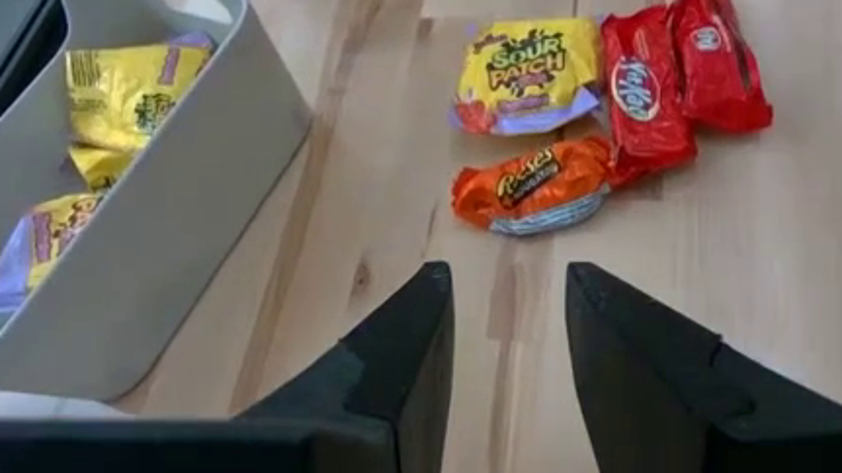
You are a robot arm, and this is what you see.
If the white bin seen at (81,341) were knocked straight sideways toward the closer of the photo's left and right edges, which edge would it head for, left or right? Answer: Left
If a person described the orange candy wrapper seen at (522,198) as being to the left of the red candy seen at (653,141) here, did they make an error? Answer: No
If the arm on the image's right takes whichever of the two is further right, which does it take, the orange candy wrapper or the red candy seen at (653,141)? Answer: The red candy
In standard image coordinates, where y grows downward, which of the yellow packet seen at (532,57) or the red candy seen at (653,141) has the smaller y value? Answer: The yellow packet
